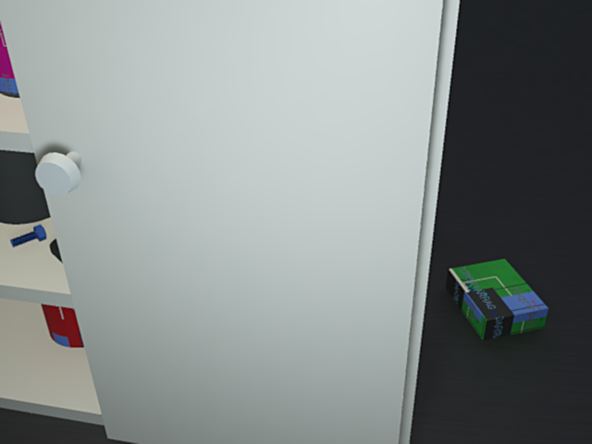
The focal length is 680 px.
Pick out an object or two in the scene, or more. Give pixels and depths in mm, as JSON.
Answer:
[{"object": "box", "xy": [496, 299], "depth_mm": 720}, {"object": "bolt", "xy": [30, 236], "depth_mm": 594}]

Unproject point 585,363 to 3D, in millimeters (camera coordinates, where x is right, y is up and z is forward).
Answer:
(289, -141, 679)

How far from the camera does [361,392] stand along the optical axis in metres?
0.507

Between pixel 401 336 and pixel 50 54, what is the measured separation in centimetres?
29.1

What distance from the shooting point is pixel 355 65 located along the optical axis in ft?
1.214

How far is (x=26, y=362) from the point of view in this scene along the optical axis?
674mm

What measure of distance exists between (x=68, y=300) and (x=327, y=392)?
0.218 metres

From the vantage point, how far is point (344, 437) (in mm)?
539

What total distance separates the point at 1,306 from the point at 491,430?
1.725ft

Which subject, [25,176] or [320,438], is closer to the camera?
[320,438]

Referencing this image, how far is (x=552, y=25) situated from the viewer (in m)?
1.576

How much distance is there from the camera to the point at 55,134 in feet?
1.439

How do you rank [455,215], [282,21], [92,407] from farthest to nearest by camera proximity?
[455,215] → [92,407] → [282,21]

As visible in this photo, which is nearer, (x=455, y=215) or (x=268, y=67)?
(x=268, y=67)

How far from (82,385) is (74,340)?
0.050 m

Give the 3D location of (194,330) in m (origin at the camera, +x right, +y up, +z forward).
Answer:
(-0.076, -0.082, 0.510)

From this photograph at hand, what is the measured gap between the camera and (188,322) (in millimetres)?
506

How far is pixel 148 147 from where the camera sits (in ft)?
1.406
